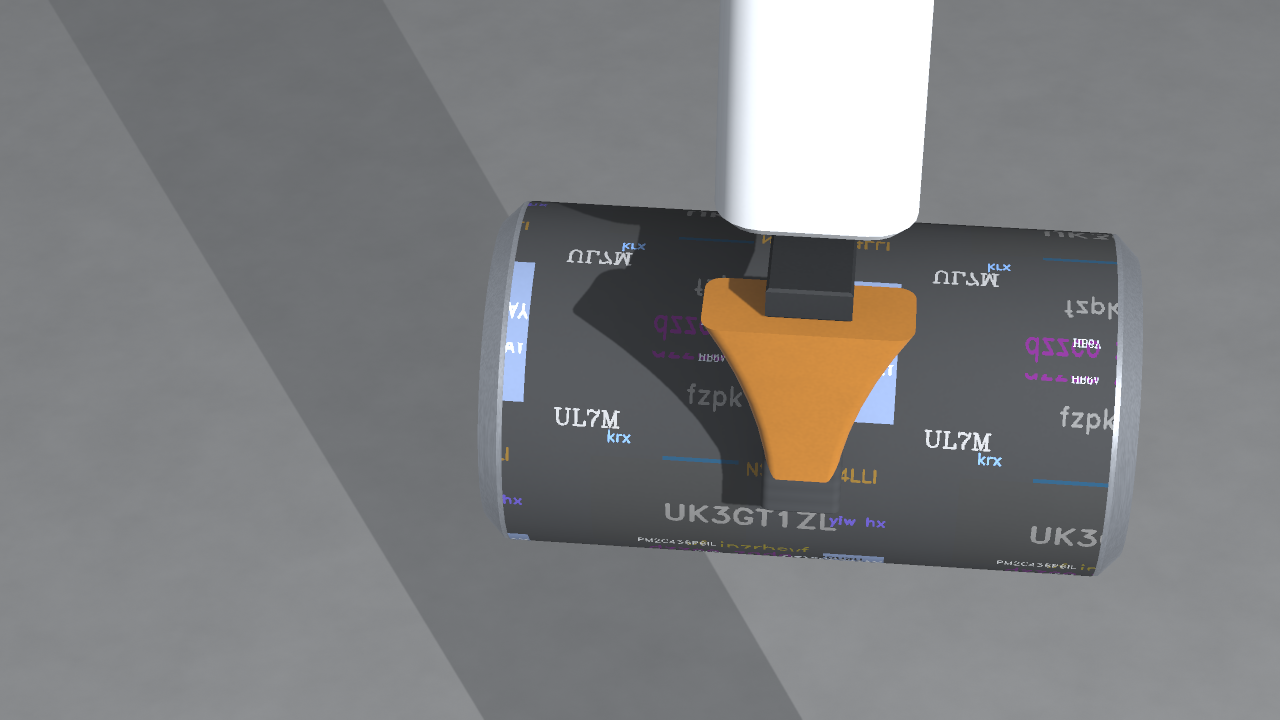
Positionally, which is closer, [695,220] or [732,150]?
[732,150]

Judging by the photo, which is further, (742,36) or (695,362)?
(695,362)

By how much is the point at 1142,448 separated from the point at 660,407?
1.92 m

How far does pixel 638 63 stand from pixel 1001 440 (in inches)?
96.64

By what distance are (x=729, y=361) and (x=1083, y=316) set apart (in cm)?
7.3

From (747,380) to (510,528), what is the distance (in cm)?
7.3

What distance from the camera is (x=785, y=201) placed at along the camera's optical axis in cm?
54.3

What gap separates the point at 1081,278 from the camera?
578 millimetres

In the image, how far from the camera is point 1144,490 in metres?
2.41

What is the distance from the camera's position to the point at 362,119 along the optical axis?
2944 mm

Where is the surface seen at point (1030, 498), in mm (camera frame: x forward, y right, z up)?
(574, 72, -25)

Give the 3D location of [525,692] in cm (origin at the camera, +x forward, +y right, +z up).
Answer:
(225.1, -8.3, -24.0)

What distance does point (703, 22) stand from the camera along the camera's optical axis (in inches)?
120.74

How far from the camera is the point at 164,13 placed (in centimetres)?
314.0

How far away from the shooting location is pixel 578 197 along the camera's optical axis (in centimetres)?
280.8

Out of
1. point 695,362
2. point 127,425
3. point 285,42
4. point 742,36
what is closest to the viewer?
point 742,36

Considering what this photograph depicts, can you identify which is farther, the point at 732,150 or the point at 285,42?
the point at 285,42

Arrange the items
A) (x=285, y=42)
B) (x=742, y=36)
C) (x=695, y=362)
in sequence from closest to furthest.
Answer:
(x=742, y=36) < (x=695, y=362) < (x=285, y=42)

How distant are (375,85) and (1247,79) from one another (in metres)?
0.83

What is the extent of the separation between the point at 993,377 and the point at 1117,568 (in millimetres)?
1794

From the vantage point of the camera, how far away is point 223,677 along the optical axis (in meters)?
2.28

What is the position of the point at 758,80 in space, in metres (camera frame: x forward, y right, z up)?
(0.529, 0.020, 0.047)

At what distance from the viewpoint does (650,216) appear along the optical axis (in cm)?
59.5
